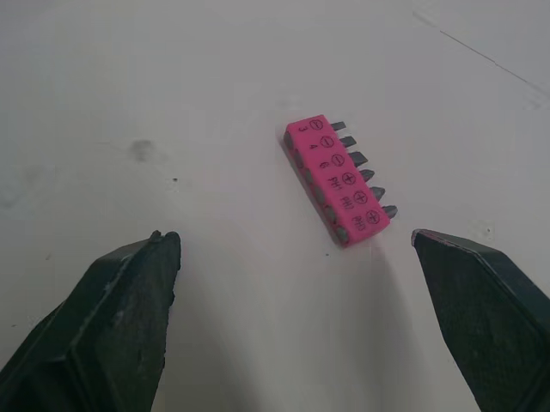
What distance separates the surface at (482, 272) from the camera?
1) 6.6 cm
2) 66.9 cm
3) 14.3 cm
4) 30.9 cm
1
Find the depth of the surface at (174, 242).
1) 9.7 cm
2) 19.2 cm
1
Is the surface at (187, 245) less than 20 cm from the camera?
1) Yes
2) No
1
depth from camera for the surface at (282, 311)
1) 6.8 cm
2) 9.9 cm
2
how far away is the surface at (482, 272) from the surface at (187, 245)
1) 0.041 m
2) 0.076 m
2
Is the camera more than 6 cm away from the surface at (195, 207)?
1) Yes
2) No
1
